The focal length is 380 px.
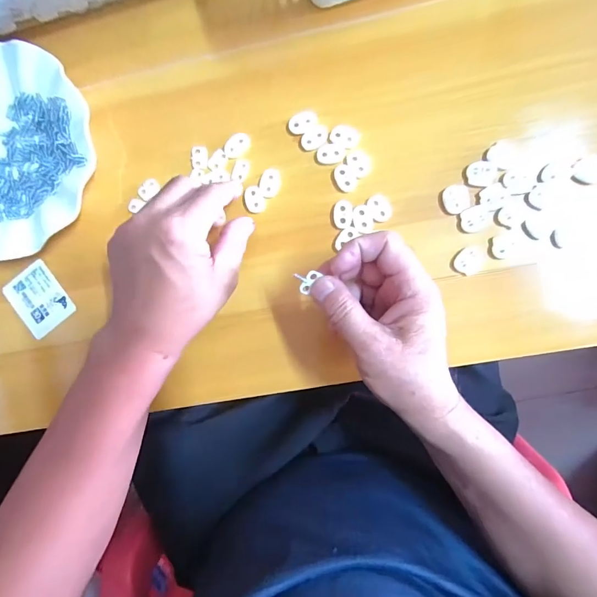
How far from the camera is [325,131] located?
318 millimetres

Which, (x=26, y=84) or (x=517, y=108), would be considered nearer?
(x=517, y=108)

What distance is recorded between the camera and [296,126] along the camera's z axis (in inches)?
12.69

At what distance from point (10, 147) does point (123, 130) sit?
99 mm

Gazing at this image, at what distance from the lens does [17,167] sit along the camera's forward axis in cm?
34.2

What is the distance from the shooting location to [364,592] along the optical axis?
254 millimetres

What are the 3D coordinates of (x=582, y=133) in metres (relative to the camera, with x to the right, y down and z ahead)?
(0.225, -0.130, 0.300)

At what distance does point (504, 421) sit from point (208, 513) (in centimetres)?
31.7

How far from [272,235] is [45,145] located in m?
0.218

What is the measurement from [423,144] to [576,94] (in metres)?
0.119

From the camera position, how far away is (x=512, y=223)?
30.7 centimetres

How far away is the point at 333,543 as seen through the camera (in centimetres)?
27.2

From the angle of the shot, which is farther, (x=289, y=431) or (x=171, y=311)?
(x=289, y=431)

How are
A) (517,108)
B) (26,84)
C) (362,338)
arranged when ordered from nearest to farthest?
(362,338)
(517,108)
(26,84)

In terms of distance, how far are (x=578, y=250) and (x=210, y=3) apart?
0.374 m

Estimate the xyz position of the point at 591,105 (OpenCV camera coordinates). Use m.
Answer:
(0.231, -0.152, 0.299)

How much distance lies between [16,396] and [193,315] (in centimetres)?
23.1

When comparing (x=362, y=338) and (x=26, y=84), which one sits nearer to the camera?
(x=362, y=338)

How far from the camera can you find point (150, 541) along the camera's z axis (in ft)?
1.256

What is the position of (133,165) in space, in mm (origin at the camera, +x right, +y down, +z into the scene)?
(-158, -128, 364)

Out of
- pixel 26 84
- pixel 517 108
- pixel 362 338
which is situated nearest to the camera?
pixel 362 338

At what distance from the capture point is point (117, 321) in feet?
0.853

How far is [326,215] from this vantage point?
1.060 ft
